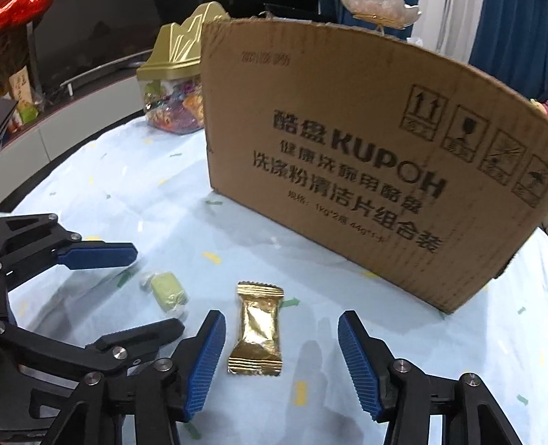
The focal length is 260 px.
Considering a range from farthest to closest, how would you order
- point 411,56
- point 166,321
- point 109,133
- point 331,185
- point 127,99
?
point 127,99
point 109,133
point 331,185
point 166,321
point 411,56

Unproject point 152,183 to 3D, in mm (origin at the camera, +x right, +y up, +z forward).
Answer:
(-125, 42, 241)

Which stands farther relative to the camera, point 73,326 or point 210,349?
point 73,326

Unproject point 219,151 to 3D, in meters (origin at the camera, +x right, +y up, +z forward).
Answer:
(-0.043, 0.056, 0.194)

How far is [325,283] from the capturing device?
0.169 meters

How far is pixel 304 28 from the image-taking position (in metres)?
0.100

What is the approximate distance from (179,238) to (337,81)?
0.156 meters

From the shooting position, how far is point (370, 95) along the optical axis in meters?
0.104

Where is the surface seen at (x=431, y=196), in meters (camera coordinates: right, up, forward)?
(0.081, 0.015, 0.114)

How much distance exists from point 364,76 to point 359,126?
0.027 m

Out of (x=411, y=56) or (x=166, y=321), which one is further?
(x=166, y=321)

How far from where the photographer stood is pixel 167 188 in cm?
23.6

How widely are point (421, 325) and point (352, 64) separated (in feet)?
0.543

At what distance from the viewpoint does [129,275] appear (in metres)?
0.164

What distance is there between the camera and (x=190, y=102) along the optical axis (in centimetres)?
30.5

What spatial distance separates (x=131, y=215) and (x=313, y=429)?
21.9 centimetres

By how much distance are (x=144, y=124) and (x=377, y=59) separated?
0.377 m

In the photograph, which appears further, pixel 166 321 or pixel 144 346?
pixel 166 321

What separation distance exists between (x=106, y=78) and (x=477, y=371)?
1623 mm

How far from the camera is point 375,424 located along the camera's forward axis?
10.1 centimetres

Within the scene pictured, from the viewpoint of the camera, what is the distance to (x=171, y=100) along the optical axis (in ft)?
0.981

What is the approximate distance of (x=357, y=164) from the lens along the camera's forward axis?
0.433ft

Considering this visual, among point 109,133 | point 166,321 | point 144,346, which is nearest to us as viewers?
point 144,346
